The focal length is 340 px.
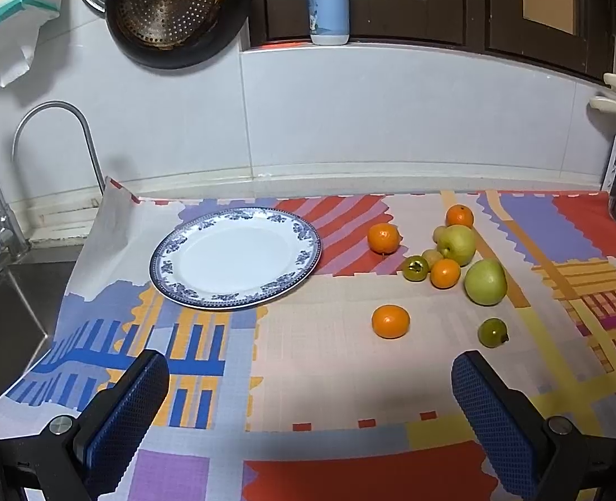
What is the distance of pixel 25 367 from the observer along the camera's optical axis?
29.8cm

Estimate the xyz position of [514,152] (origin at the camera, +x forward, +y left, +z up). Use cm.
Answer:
(51.1, -36.4, 17.4)

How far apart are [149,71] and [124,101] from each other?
0.07 m

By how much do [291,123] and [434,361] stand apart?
0.39 m

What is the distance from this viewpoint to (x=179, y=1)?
34.1cm

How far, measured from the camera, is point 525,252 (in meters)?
0.41

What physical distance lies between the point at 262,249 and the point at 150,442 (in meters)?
0.27

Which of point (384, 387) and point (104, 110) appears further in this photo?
point (104, 110)

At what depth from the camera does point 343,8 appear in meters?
0.40

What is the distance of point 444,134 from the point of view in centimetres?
49.9

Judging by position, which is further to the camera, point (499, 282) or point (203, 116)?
point (203, 116)

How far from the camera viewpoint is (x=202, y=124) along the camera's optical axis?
0.49 m

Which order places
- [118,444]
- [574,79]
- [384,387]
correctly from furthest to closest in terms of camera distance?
[574,79] > [384,387] > [118,444]

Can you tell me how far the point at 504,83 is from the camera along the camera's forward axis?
17.40 inches

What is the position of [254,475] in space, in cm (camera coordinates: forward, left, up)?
(20.4, 3.9, -15.9)

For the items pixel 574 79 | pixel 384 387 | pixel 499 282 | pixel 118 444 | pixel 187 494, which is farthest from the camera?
pixel 574 79

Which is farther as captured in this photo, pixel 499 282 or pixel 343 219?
pixel 343 219

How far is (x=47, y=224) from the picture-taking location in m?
0.55

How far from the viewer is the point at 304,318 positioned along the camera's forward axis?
0.34 metres

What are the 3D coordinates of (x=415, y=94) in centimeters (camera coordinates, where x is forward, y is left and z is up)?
(46.4, -16.2, 23.7)

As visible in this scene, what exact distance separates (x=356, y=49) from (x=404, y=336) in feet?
1.27

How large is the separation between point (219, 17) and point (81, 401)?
0.47 meters

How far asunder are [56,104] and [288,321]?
16.41 inches
